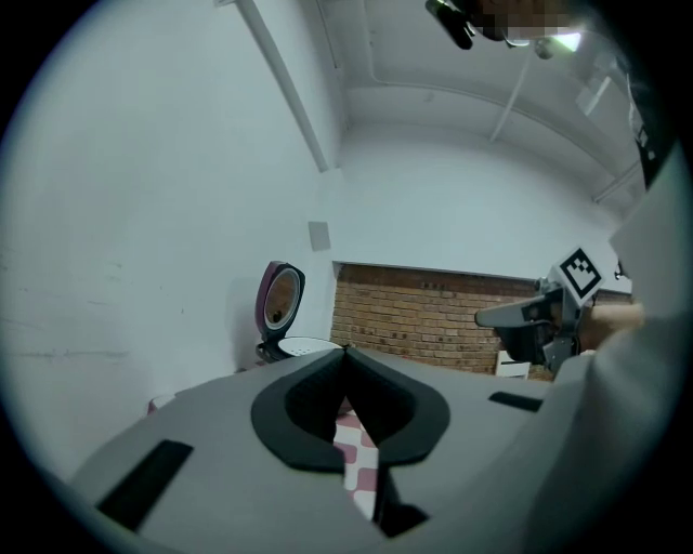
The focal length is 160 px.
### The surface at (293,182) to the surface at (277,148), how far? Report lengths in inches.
~8.6 inches

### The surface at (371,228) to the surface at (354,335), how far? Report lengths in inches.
~33.2 inches

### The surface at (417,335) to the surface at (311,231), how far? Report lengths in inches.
~44.1 inches

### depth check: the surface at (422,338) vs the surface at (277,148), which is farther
the surface at (422,338)

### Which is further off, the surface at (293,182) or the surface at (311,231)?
the surface at (311,231)

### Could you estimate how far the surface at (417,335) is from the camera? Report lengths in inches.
~45.3 inches

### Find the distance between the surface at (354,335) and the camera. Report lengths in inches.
~48.6 inches

